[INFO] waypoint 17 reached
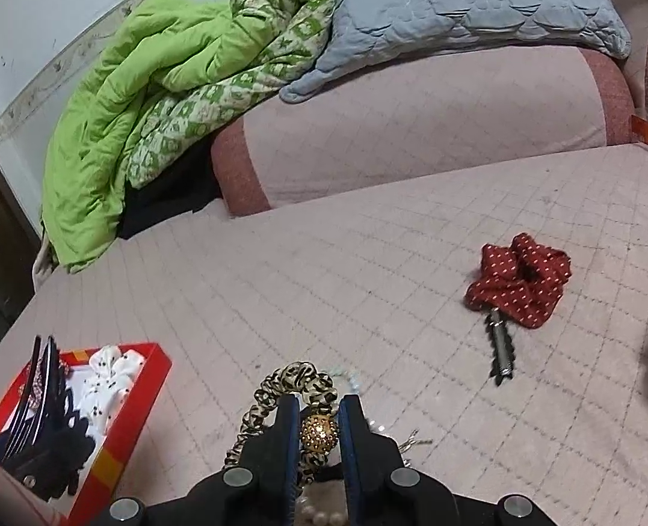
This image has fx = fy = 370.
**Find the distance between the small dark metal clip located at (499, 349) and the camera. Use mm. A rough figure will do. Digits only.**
240

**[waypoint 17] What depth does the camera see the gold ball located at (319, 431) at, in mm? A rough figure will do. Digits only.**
110

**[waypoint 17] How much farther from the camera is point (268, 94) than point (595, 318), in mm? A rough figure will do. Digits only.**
374

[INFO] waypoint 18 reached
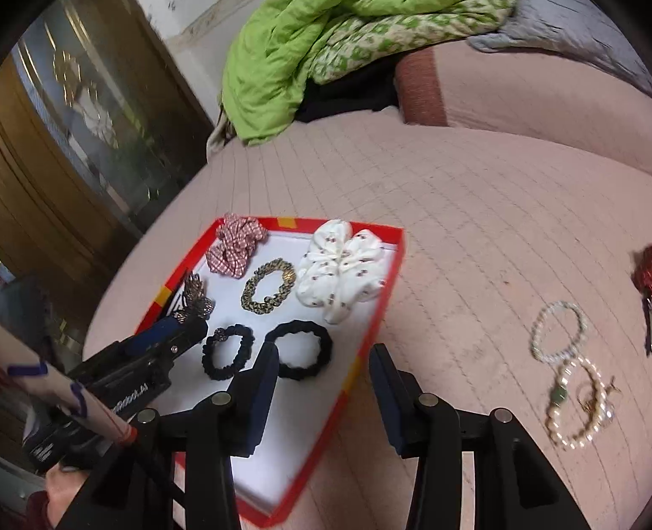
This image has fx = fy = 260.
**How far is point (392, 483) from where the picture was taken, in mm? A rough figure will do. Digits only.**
122

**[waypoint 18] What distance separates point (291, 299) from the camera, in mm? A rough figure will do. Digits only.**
244

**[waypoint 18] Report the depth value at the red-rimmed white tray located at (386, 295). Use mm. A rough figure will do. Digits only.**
204

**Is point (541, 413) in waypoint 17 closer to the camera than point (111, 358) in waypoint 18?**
No.

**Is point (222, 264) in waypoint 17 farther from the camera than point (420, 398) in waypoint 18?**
Yes.

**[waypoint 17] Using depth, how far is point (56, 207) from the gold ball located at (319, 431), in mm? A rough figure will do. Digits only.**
828

